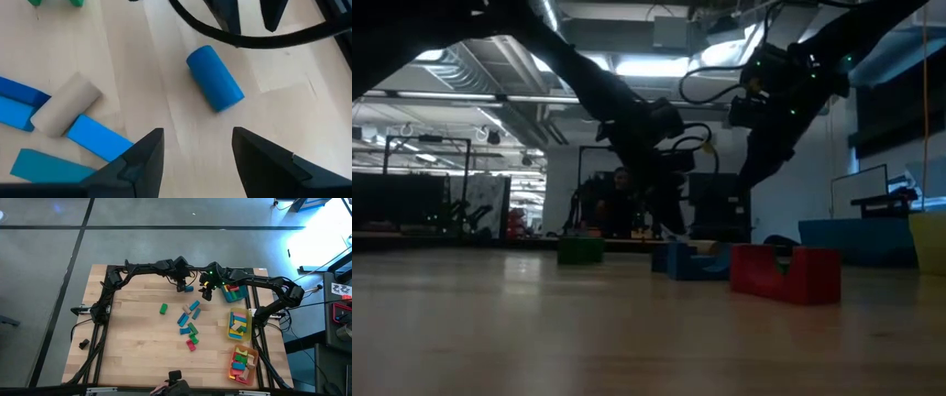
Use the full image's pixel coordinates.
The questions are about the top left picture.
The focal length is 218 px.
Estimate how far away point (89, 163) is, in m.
0.21
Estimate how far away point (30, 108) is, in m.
0.21
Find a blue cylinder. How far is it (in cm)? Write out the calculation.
Location: (214, 78)
Endpoints: (195, 51), (231, 106)
Size in pixels = √((231 - 195)² + (106 - 51)²) = 66 px
Physical size ≈ 6.3 cm
Distance from the camera = focal length · physical size / size in pixels = 218 · 6.3 / 66 = 20.8 cm
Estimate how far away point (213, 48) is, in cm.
23.6
